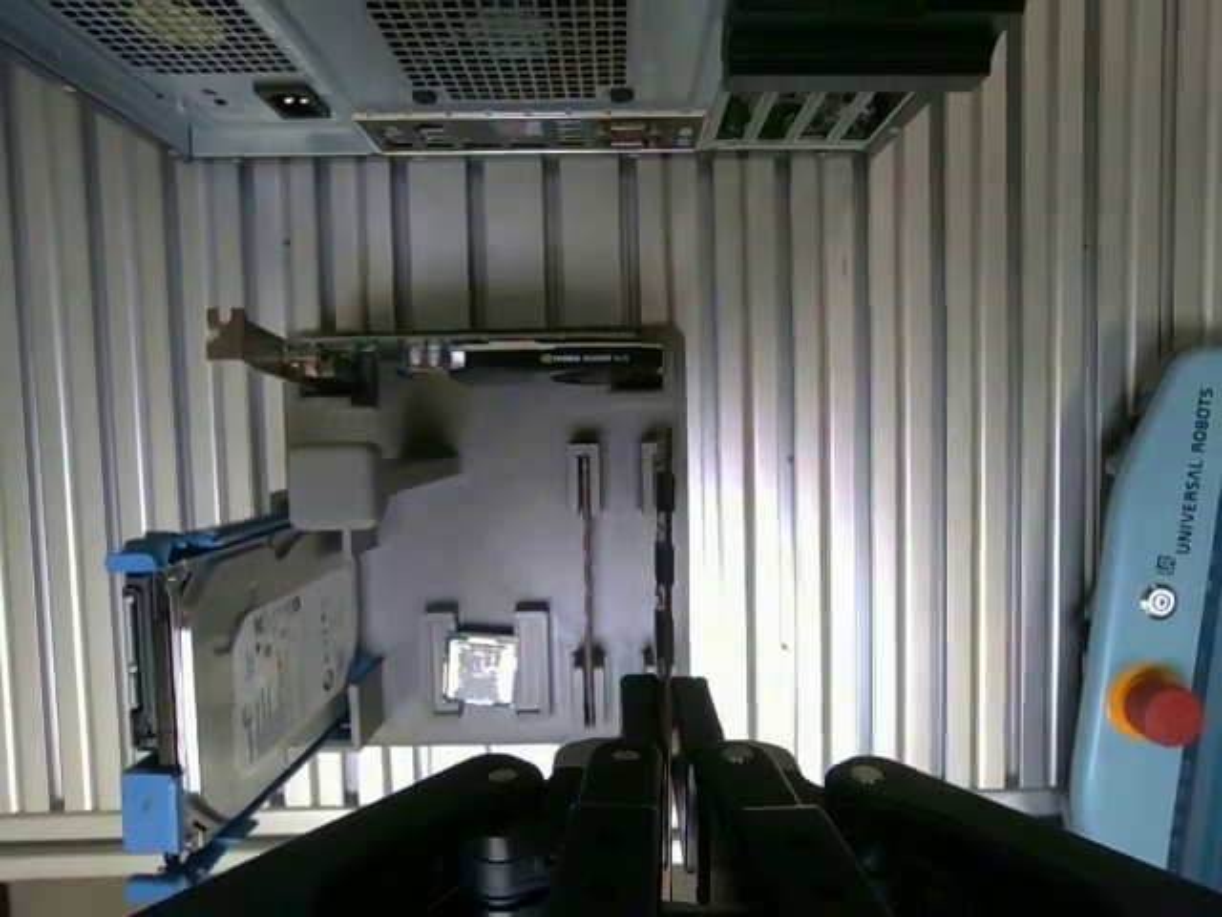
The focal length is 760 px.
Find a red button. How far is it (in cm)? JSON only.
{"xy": [1165, 711], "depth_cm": 34.3}
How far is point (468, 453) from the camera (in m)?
0.39
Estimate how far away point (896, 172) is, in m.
0.38
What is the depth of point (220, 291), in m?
0.39
